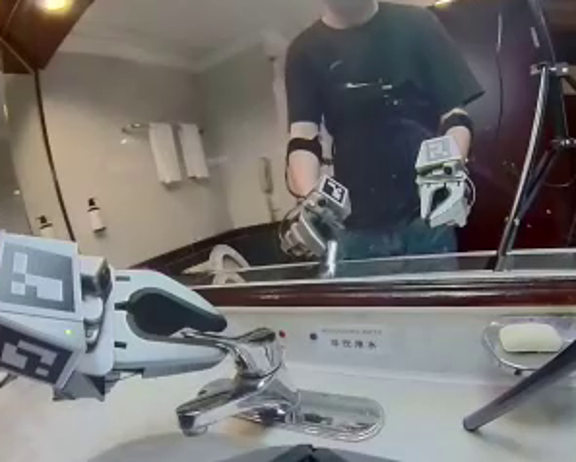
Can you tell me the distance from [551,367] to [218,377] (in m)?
0.432

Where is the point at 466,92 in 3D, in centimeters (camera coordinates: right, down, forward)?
(48.6, -41.3, 73.5)

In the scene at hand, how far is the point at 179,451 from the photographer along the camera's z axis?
0.280 meters

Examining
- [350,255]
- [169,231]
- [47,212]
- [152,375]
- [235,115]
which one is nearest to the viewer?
[152,375]

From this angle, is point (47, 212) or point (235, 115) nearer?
point (47, 212)

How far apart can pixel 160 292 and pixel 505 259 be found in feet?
1.477

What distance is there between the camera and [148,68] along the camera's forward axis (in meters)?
1.763

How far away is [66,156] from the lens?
131.6 centimetres

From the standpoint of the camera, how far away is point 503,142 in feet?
3.281

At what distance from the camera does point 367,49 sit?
2.637 ft

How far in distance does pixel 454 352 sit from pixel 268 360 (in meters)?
0.217

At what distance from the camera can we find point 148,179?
167.0 centimetres

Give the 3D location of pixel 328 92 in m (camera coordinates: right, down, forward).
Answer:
(0.118, -0.431, 0.892)

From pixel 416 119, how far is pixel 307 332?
0.707m

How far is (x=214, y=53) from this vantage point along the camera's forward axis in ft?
6.639

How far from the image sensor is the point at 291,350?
409 millimetres

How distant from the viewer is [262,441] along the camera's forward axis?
27.3cm

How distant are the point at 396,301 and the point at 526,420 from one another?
0.192 m

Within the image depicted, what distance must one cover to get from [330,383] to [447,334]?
0.164m

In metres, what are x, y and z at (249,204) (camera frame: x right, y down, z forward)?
(-0.277, -0.190, 2.135)

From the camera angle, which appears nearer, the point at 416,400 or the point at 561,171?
the point at 416,400

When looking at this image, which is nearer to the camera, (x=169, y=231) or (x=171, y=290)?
(x=171, y=290)

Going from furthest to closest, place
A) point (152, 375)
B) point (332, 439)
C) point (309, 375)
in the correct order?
1. point (309, 375)
2. point (332, 439)
3. point (152, 375)
